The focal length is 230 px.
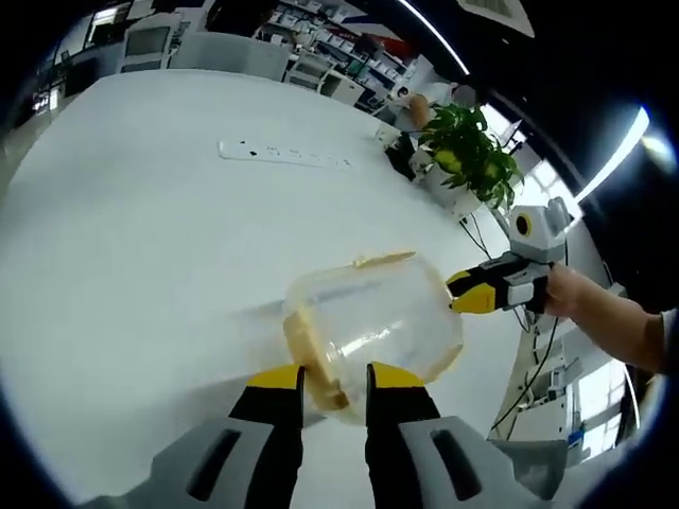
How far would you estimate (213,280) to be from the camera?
17.8 cm

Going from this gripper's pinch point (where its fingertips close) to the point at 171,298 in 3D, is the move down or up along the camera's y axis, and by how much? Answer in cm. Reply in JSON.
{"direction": "up", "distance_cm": 2.1}

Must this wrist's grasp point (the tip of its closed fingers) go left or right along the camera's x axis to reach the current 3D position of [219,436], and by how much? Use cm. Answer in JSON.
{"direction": "left", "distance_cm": 3.2}

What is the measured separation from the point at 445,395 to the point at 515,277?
0.179 m

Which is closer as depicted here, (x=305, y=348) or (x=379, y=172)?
(x=305, y=348)

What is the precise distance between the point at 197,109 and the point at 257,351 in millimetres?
448

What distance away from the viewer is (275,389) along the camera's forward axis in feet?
0.263

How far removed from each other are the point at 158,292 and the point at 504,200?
0.806 meters

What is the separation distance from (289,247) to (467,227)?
2.293 feet

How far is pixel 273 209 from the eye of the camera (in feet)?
0.858

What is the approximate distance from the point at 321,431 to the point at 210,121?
47.4cm

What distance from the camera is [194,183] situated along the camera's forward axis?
21.8 centimetres

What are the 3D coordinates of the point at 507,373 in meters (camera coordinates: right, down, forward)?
(0.400, 0.259, 0.359)

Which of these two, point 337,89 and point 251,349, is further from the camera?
point 337,89

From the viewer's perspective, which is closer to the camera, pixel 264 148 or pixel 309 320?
pixel 309 320

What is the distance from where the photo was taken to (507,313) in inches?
20.76

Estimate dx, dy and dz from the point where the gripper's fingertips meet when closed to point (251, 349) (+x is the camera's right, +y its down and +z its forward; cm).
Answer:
(-6.6, 2.0, 4.1)

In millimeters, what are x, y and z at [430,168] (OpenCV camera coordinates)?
(314, -316, 654)

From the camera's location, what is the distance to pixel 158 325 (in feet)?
0.429

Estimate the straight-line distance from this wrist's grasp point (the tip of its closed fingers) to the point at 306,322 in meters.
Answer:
0.022

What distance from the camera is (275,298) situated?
7.96 inches

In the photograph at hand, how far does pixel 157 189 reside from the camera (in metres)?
0.185

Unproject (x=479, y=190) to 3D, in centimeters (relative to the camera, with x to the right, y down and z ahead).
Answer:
(42.3, -21.4, 54.1)

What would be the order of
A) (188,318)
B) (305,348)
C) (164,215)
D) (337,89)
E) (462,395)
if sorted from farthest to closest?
(337,89), (462,395), (164,215), (188,318), (305,348)

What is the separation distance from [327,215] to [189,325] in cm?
22.4

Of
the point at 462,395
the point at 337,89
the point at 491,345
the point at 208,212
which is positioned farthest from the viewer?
the point at 337,89

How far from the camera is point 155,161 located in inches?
7.83
